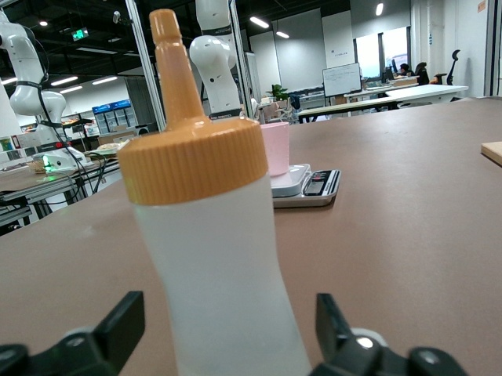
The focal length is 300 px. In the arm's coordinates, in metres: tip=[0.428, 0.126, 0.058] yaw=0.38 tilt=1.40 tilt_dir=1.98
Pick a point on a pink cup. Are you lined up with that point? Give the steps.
Pink cup: pixel (275, 148)
Where the gripper would land if lowered vertically: below the picture
Error right in the picture ≈ 0.056 m
Error up in the picture ≈ 0.351 m
Picture right, in the arm's axes = (cos(yaw), sin(yaw)) = (cos(0.38), sin(0.38)) = (0.929, 0.371)
Picture up, in the arm's axes = (-sin(yaw), cos(yaw)) = (-0.371, 0.929)
Move = error right × picture right + error up × picture up = 0.056 × (0.929, 0.371) + 0.351 × (-0.371, 0.929) = (-0.078, 0.347) m
New position = tip + move = (0.428, 0.126) + (-0.078, 0.347) = (0.350, 0.473) m
Distance to move = √((-0.078)² + 0.347²) = 0.356 m
Lined up (within 0.02 m)? 0.356 ≥ 0.02, so no
